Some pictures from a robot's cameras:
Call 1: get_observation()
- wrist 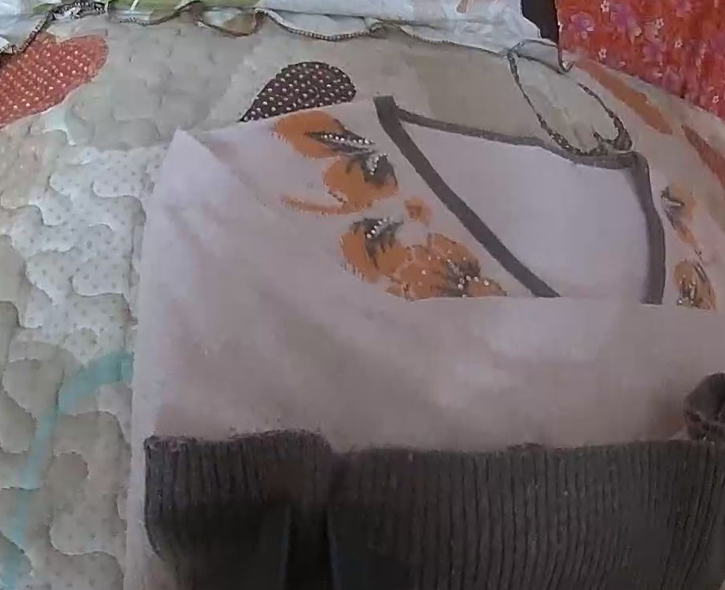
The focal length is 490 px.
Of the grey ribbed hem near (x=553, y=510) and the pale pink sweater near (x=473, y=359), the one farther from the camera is the pale pink sweater.
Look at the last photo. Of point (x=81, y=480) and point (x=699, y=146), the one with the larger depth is point (x=699, y=146).
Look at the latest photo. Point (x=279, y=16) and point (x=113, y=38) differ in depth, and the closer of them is point (x=113, y=38).
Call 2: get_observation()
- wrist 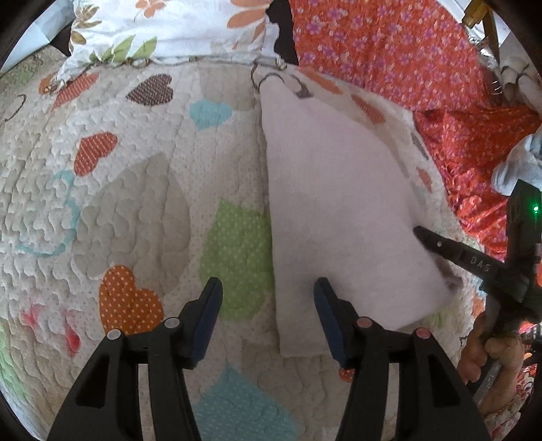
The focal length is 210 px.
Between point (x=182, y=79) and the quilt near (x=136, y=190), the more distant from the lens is point (x=182, y=79).
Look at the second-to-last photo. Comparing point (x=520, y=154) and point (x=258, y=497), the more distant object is point (x=520, y=154).
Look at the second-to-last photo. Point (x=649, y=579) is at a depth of 0.131 meters.
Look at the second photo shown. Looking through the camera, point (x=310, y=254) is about 0.161 meters away.
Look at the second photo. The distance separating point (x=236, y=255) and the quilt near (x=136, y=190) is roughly 0.108 meters.
